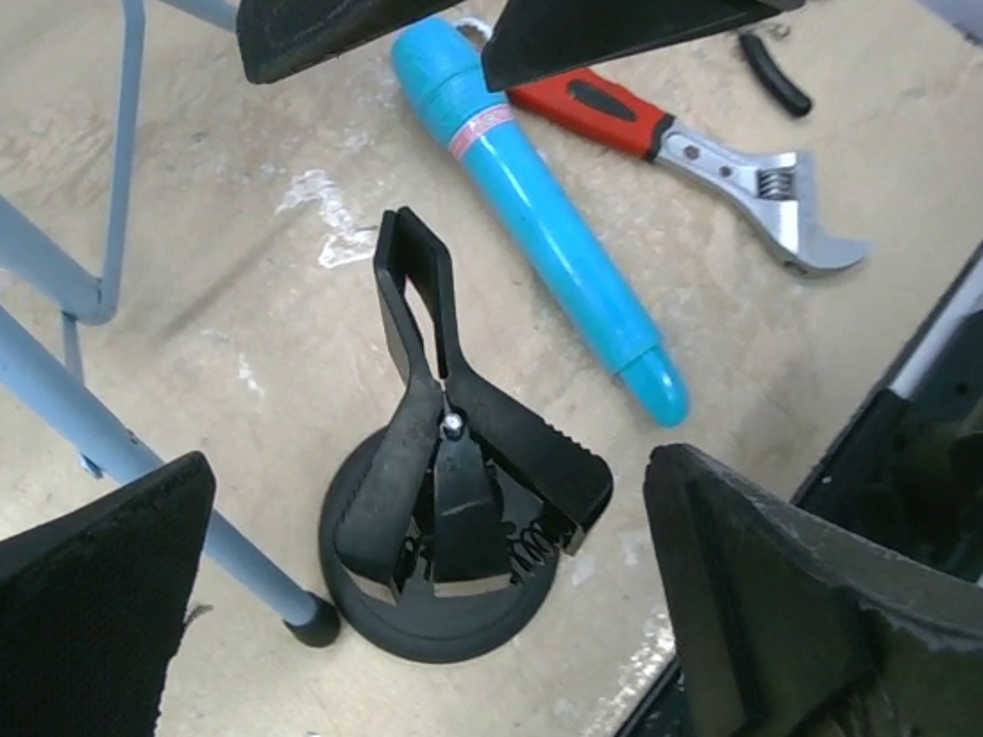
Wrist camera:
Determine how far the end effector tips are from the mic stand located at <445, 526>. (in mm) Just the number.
13

